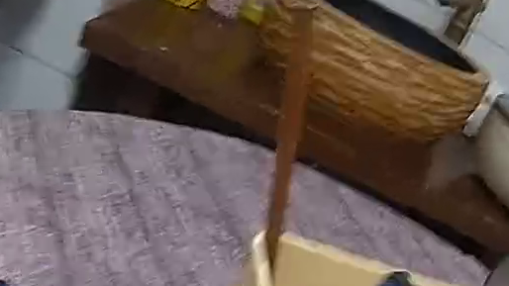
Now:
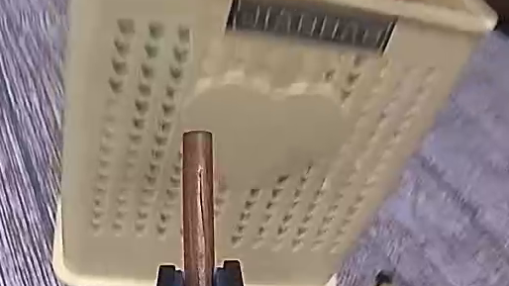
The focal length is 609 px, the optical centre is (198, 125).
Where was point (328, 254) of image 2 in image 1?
out of view
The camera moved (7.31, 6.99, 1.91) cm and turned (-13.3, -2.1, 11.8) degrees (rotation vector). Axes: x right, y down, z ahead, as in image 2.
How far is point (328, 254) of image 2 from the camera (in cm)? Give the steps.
Match in image 1: out of view, so can't triangulate
Depth by eye ≈ 26.0 cm
